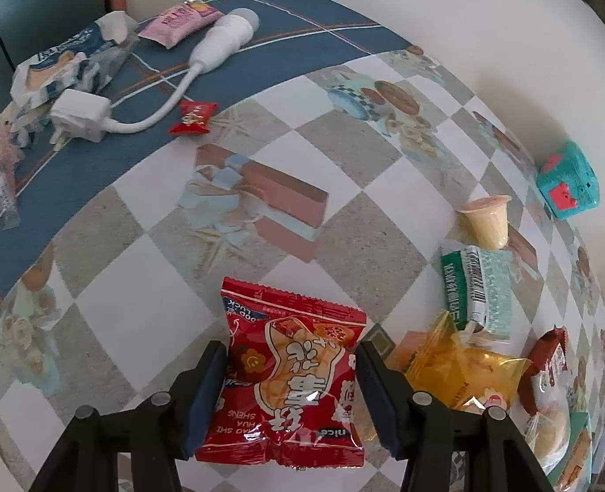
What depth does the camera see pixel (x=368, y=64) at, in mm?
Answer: ~252 mm
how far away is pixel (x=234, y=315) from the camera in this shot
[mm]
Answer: ~106 mm
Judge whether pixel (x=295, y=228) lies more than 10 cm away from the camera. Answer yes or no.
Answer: Yes
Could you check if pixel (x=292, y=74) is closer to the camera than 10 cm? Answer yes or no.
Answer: No
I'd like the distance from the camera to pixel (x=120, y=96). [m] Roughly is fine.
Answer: ~0.17 m
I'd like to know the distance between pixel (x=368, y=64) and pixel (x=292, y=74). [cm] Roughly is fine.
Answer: ~10 cm
